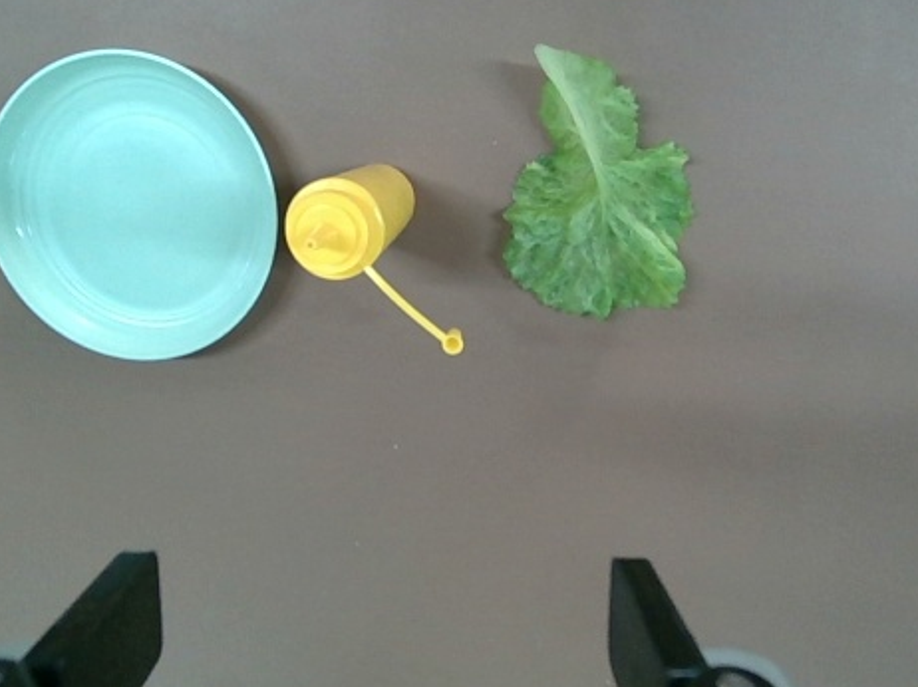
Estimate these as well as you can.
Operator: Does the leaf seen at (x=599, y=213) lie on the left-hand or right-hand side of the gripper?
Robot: Right.
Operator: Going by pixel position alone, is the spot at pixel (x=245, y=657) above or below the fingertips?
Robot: Below.
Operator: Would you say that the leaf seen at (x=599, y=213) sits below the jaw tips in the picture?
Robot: No.
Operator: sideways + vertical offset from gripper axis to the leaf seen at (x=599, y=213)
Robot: 4.3 inches to the right, 2.9 inches up.
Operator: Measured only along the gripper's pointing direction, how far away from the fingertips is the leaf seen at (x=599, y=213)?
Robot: 12.2 inches.
